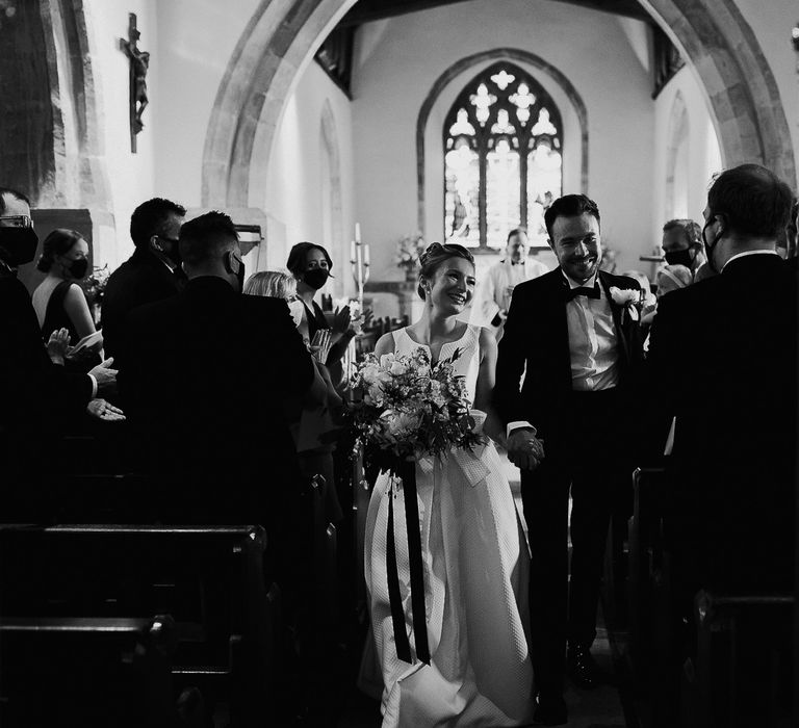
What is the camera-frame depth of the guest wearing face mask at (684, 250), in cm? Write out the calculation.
Edges: (679, 219), (694, 281)
Actual size across the view: about 30.7 cm
Size in pixels = sqrt((694 - 679)^2 + (281 - 219)^2) = 64 px
Focal length: about 930 px
Depth = focal length * actual size / size in pixels = 930 * 30.7 / 64 = 446.1 cm
